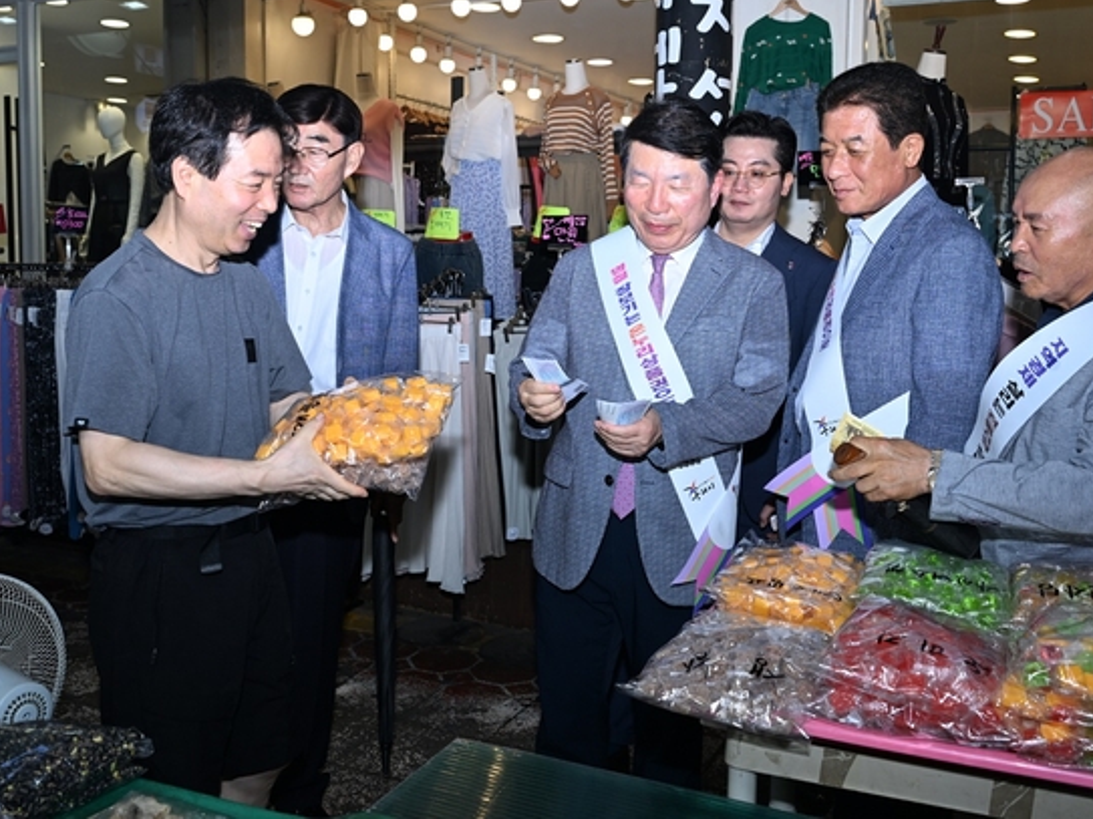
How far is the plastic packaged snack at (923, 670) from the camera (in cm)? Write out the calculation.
Edges: (815, 694), (1010, 739)
Actual size ≈ 30.4 cm
Size in the image = √((1010 - 815)² + (739 - 694)²) = 200 px
Focal length ≈ 1040 px
Distance = focal length × actual size / size in the image = 1040 × 30.4 / 200 = 158.1 cm
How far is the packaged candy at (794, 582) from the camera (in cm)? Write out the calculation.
Edges: (715, 575), (855, 603)
Actual size ≈ 25.6 cm
Size in the image = √((855 - 715)² + (603 - 575)²) = 143 px
Distance = focal length × actual size / size in the image = 1040 × 25.6 / 143 = 186.2 cm
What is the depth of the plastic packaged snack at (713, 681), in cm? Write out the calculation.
Edges: (623, 686), (802, 724)
Actual size ≈ 29.1 cm
Size in the image = √((802 - 623)² + (724 - 686)²) = 183 px
Distance = focal length × actual size / size in the image = 1040 × 29.1 / 183 = 165.4 cm
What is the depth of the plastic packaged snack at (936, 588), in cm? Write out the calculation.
Edges: (864, 562), (1011, 603)
Actual size ≈ 26.5 cm
Size in the image = √((1011 - 864)² + (603 - 562)²) = 153 px
Distance = focal length × actual size / size in the image = 1040 × 26.5 / 153 = 180.1 cm
